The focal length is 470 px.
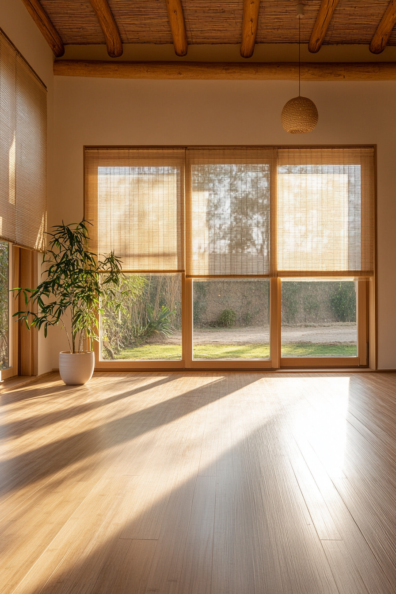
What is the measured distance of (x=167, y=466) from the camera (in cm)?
236

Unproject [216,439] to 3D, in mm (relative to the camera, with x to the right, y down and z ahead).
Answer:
(109, 851, 2793)

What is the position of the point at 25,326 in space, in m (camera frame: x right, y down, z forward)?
(-1.78, 0.30, 4.84)

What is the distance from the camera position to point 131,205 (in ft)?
17.2

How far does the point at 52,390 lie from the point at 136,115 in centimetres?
310

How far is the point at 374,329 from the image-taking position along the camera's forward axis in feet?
17.4

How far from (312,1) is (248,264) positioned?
8.84 ft

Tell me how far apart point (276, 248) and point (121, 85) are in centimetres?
251

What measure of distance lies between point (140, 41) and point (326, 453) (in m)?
4.77

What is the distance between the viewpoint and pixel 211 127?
5258mm

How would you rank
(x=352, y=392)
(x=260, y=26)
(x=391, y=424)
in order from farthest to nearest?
(x=260, y=26) > (x=352, y=392) > (x=391, y=424)

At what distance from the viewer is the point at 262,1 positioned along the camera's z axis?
4.62m

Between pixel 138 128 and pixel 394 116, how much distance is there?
2892 millimetres

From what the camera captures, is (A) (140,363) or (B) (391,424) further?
(A) (140,363)

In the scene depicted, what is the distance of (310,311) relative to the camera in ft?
17.6

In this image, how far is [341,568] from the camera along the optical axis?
146cm

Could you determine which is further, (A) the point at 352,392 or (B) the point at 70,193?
(B) the point at 70,193

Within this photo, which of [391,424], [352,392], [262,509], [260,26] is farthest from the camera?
[260,26]

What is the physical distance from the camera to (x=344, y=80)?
5.29m

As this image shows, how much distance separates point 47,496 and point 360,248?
4.34 meters

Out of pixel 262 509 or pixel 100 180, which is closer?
pixel 262 509

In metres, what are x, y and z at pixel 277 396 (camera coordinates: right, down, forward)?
(0.68, 0.85, 4.02)

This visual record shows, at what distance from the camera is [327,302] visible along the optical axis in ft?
17.7
